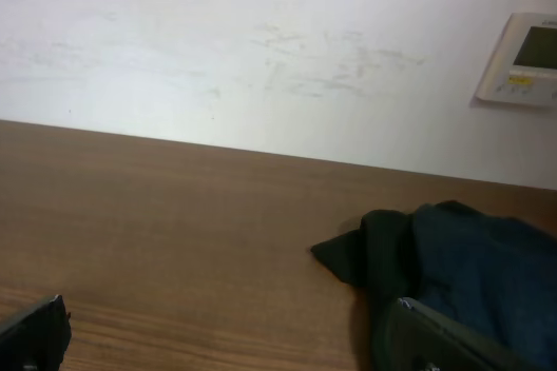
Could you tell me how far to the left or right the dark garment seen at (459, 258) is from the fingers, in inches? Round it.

right: 8

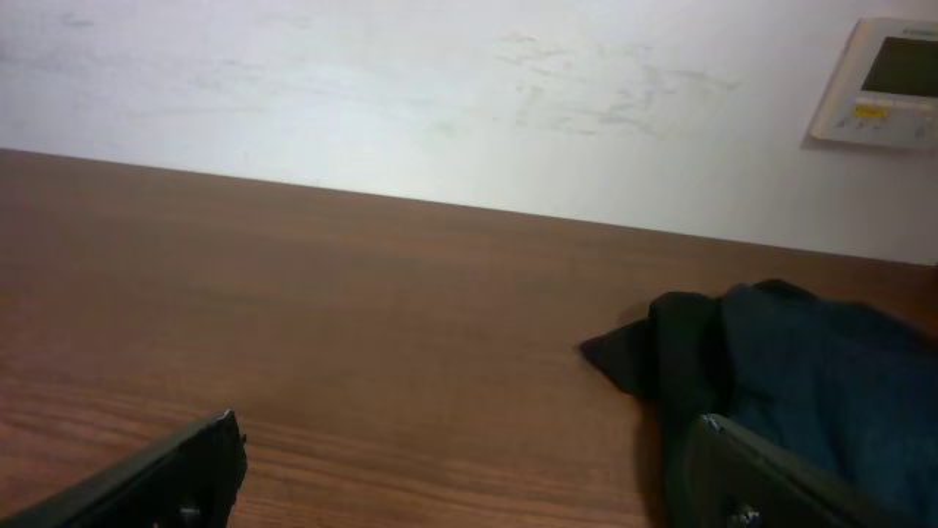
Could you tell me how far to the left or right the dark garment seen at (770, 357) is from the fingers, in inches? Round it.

right: 8

